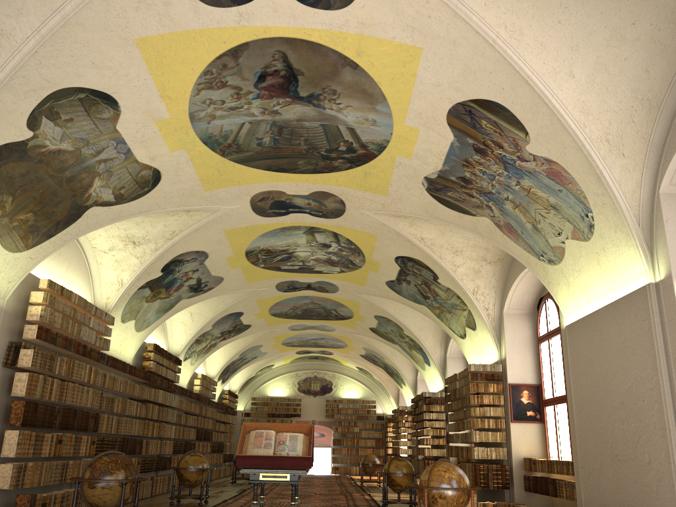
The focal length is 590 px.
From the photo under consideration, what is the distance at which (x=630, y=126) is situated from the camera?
840 centimetres

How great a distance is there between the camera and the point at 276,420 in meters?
39.1

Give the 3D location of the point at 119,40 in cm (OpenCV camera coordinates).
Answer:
(-317, -326, 849)

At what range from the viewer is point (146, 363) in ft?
63.8

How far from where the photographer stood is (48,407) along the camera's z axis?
12220 mm

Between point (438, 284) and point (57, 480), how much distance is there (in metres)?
10.9

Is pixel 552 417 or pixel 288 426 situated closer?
pixel 288 426

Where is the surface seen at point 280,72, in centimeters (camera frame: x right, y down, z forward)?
(-95, -319, 973)

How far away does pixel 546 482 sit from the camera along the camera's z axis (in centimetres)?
1329

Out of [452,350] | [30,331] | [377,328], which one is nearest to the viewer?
[30,331]

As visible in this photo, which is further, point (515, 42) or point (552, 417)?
point (552, 417)

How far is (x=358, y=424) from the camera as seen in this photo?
128 ft

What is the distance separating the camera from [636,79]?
800 centimetres

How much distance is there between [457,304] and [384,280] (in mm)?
3115

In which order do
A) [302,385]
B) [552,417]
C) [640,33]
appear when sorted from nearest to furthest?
[640,33], [552,417], [302,385]

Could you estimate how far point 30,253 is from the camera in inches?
456

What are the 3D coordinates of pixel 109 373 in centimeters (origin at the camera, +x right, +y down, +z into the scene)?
(-667, 317, 1708)

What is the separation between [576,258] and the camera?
34.3 ft

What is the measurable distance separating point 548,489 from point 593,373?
13.9 ft

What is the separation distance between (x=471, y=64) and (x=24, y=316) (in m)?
10.2

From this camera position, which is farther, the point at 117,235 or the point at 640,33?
the point at 117,235

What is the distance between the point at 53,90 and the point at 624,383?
9919 millimetres

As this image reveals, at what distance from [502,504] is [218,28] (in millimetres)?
12359
